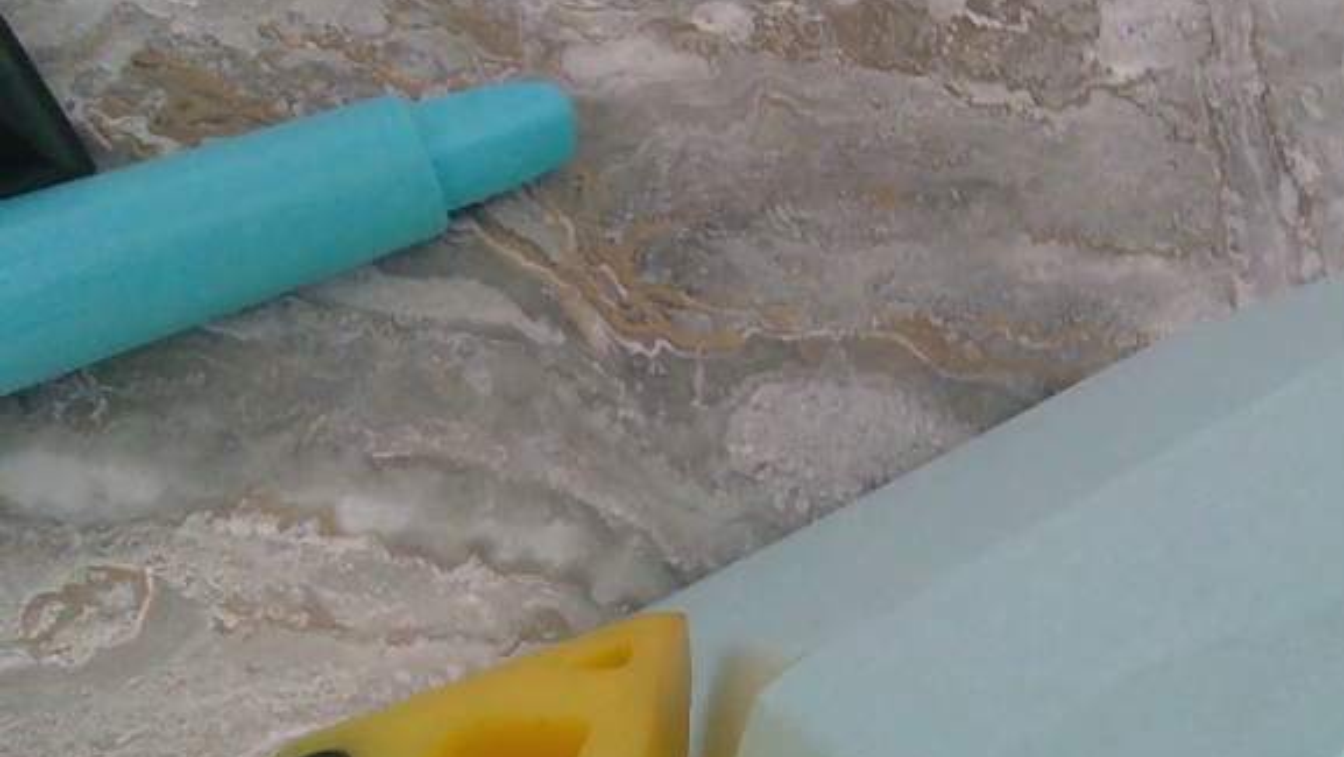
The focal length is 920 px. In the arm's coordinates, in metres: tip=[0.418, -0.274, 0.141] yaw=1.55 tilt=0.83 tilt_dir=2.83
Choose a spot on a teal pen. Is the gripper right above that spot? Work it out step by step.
Teal pen: pixel (259, 217)
Where the gripper would land: (609, 653)
Gap right in the picture ≈ -0.077 m
Gap up in the picture ≈ 0.080 m
Picture right, in the arm's axes = (cos(yaw), sin(yaw)) = (cos(1.55), sin(1.55)) = (0.021, 1.000)
Picture up, in the arm's axes = (-sin(yaw), cos(yaw)) = (-1.000, 0.021)
Move = gap right × picture right + gap up × picture up = -0.077 × (0.021, 1.000) + 0.080 × (-1.000, 0.021) = (-0.082, -0.075) m
Goal = tip + move = (0.418, -0.274) + (-0.082, -0.075) = (0.336, -0.349) m
Distance to move = √((-0.082)² + (-0.075)²) = 0.111 m
Lined up (within 0.02 m)? 0.111 ≥ 0.02, so no
